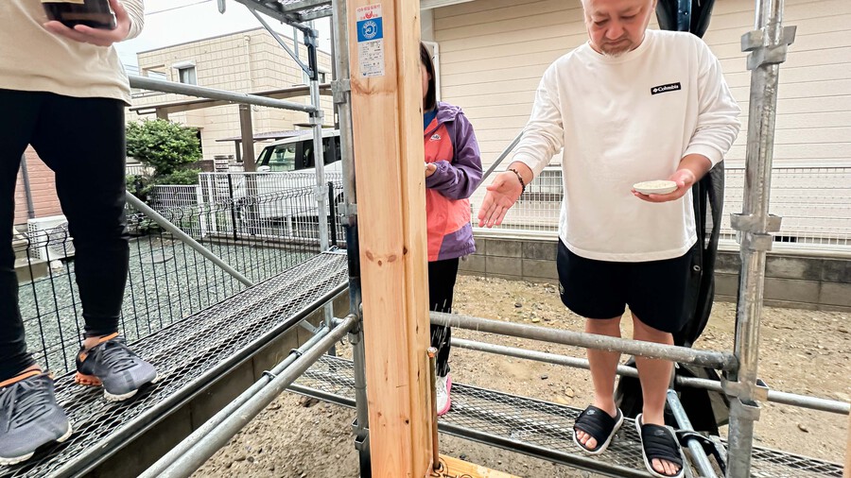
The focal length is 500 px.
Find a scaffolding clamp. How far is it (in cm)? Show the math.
Location: (766, 50)
Edge pixels: (741, 50), (794, 40)
Size in the image = √((794 - 741)² + (50 - 40)²) = 54 px
Actual size ≈ 12.9 cm
Distance from the camera = focal length × actual size / size in the image = 500 × 12.9 / 54 = 119.4 cm
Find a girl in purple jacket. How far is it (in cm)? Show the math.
Location: (445, 208)
Edge pixels: (420, 43), (445, 412)
Size in the image = √((445 - 420)² + (412 - 43)²) = 370 px
Actual size ≈ 152.7 cm
Distance from the camera = focal length × actual size / size in the image = 500 × 152.7 / 370 = 206.4 cm
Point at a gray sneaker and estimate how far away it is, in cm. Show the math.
Location: (113, 368)
Edge pixels: (77, 358), (155, 381)
Size in the image = √((155 - 77)² + (381 - 358)²) = 81 px
Actual size ≈ 24.5 cm
Distance from the camera = focal length × actual size / size in the image = 500 × 24.5 / 81 = 151.2 cm
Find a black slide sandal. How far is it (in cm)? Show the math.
Location: (597, 428)
Edge pixels: (576, 444), (619, 410)
Size in the image = √((619 - 576)² + (444 - 410)²) = 55 px
Actual size ≈ 20.2 cm
Distance from the camera = focal length × actual size / size in the image = 500 × 20.2 / 55 = 183.6 cm
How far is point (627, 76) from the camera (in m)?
1.527
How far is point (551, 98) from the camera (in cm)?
166.6
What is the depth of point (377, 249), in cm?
142.7
